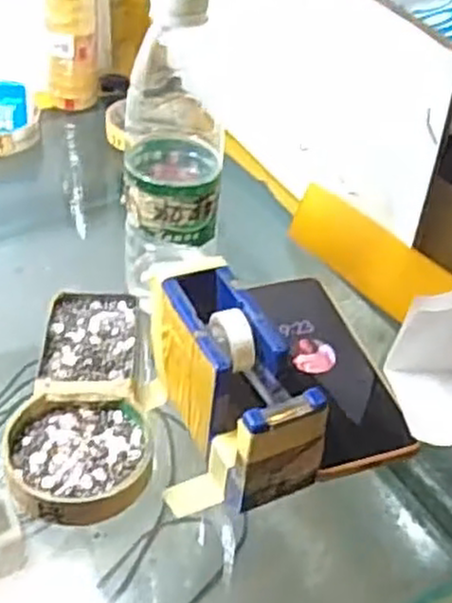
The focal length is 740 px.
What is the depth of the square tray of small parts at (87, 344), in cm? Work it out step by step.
Opposite edges: (41, 350), (140, 350)
Physical size ≈ 6.5 cm
Size in the image = 140 - 41 = 99 px
Depth = focal length · physical size / size in the image = 740 · 6.5 / 99 = 48.6 cm
